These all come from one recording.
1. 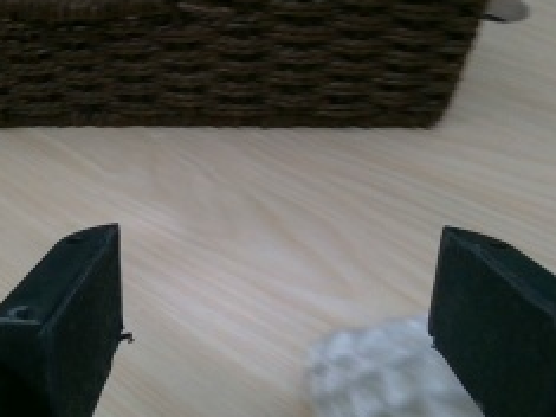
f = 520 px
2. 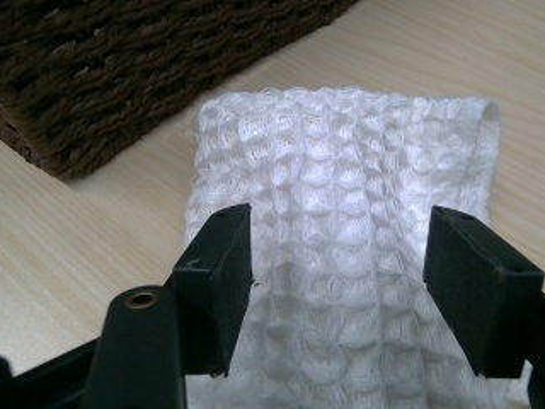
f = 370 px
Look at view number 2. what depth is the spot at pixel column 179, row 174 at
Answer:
It's roughly 17.7 centimeters from the lens.
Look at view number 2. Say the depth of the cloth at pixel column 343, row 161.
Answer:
13.1 centimeters or so.
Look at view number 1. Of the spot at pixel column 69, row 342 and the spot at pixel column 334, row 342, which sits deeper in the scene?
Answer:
I think the spot at pixel column 334, row 342.
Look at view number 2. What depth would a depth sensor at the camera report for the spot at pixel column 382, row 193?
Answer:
It's roughly 13.4 centimeters from the lens.
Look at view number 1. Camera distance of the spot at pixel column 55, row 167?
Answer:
It's roughly 24.7 centimeters from the lens.
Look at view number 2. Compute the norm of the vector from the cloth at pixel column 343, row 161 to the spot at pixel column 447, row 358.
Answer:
Close to 7.2 centimeters.
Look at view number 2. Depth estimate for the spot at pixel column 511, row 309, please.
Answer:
The spot at pixel column 511, row 309 sits about 6.3 centimeters away.
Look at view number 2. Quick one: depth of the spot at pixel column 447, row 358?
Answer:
About 10.7 centimeters.
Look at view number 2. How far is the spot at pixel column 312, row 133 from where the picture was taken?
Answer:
Roughly 13.5 centimeters from the viewpoint.
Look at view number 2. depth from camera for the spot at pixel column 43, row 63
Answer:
The camera is 13.3 centimeters from the spot at pixel column 43, row 63.
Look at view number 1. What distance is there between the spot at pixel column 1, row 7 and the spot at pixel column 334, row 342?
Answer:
approx 19.5 centimeters
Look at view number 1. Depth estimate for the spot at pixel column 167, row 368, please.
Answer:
Looks like 18.3 centimeters.
